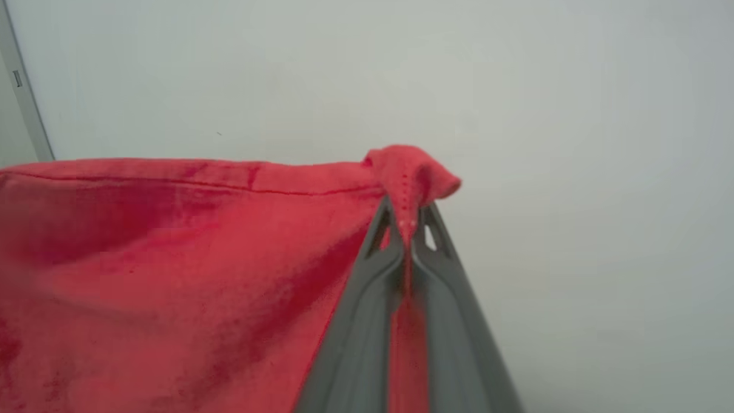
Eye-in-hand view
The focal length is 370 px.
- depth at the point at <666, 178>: 0.335 m
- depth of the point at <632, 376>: 0.443 m
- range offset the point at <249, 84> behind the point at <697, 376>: 0.161 m
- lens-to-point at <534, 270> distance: 0.451 m
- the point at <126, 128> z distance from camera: 0.771 m
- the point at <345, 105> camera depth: 0.494 m
